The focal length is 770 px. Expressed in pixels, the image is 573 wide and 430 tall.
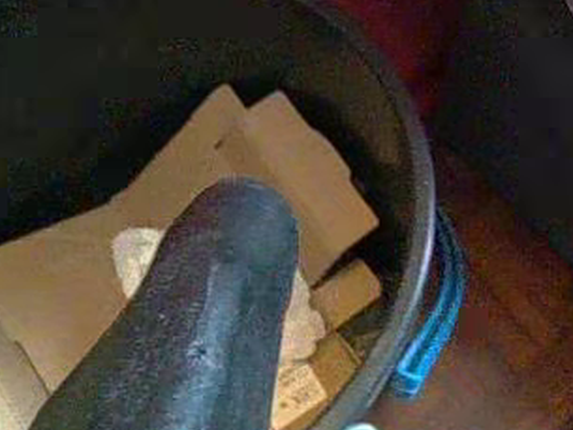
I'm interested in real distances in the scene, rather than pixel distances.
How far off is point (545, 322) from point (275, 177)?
0.954 feet

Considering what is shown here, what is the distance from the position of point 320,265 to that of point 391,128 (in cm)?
11.3

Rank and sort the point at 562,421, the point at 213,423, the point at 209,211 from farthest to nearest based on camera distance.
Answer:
1. the point at 562,421
2. the point at 209,211
3. the point at 213,423

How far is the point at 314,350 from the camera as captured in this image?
0.444 metres

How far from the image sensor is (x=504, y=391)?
1.939ft

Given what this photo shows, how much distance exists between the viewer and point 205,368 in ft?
0.216

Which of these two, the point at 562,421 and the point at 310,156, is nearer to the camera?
the point at 310,156

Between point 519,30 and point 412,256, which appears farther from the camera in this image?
point 519,30

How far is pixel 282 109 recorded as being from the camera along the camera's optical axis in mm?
456

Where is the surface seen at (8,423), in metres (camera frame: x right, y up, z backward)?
(-0.146, -0.111, -0.434)

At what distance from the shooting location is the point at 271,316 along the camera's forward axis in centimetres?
8.4

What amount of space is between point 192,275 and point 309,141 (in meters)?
0.376

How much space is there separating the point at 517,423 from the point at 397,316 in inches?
13.52

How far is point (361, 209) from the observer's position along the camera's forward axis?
435mm

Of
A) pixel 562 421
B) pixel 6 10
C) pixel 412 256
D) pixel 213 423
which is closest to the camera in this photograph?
pixel 213 423

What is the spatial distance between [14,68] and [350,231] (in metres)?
0.205

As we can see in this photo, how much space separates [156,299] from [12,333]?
434 mm

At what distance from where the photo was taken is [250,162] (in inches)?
18.42

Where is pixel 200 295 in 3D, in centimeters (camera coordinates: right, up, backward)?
(-0.8, -0.7, -7.3)

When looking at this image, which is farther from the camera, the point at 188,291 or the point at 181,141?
the point at 181,141

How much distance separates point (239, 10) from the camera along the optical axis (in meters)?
0.420

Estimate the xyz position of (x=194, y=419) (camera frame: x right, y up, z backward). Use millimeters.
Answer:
(-7, -16, -63)

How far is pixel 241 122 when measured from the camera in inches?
18.34
